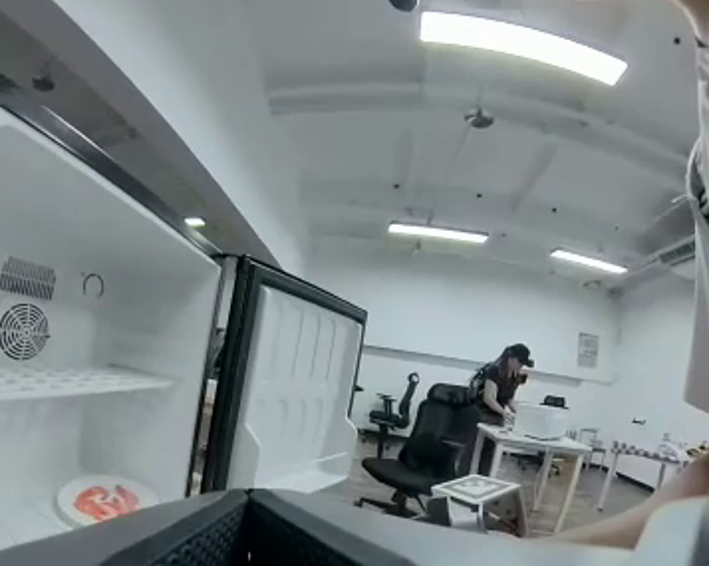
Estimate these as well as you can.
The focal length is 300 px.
Pixel column 116, row 445 is how far from the pink food plate near column 104, row 499? Answer in a sentence. It comes to 108 mm.
